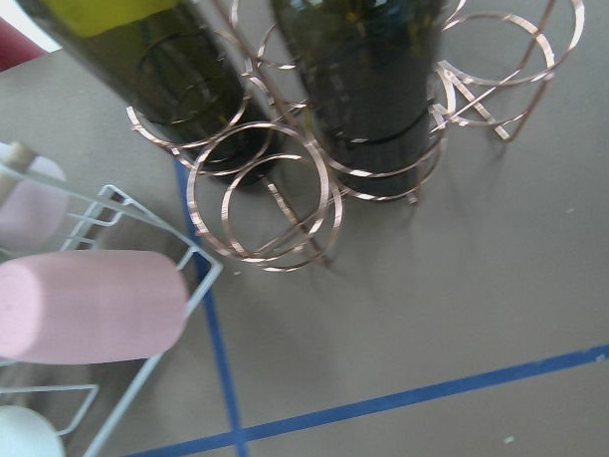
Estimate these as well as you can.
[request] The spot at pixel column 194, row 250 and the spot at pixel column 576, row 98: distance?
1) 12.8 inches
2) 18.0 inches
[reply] 1)
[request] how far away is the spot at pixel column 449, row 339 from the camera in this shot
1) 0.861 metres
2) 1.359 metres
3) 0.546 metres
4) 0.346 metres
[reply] 4)
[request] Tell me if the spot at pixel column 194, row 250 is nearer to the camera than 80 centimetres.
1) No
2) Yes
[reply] 2)
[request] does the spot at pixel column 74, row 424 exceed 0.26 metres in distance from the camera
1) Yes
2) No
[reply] 1)
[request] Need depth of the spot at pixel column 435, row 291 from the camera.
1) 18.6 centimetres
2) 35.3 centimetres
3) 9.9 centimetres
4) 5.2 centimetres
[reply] 2)
